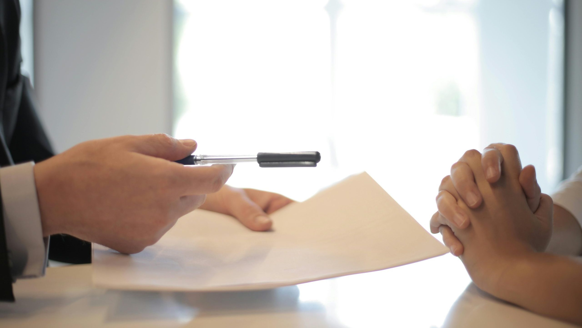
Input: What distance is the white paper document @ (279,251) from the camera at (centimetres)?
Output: 38.1 cm
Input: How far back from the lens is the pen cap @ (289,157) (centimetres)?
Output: 36.3 cm
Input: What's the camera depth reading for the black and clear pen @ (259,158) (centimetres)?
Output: 36.1 cm
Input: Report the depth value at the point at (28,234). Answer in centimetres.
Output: 33.2 cm
